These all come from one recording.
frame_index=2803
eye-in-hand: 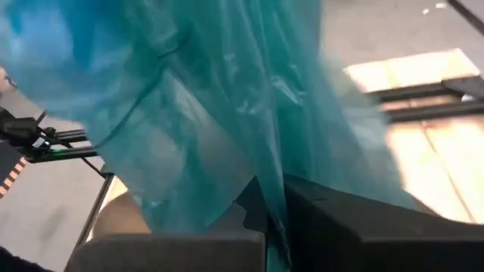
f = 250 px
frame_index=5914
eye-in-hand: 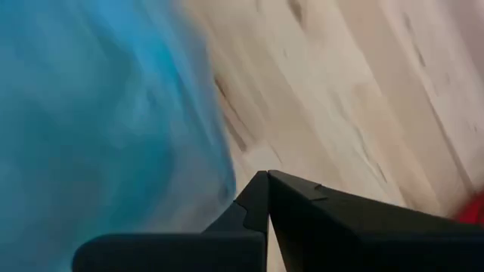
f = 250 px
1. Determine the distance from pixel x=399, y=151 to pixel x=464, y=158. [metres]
0.08 meters
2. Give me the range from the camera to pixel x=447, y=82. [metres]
0.28 meters
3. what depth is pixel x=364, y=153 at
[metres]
0.29 meters
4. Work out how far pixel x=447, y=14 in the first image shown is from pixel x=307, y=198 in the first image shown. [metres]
2.60 meters
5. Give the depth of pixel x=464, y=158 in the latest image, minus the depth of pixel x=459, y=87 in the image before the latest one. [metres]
-0.16 meters
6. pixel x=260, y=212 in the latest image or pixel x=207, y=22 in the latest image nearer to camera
pixel x=260, y=212 in the latest image
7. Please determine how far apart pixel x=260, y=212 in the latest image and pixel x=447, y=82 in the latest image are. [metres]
0.32 meters
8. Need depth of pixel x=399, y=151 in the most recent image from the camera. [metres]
0.29 meters
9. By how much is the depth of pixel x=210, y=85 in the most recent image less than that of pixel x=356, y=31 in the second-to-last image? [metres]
1.70 meters
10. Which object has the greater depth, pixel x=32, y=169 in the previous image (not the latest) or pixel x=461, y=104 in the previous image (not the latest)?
pixel x=32, y=169 in the previous image (not the latest)
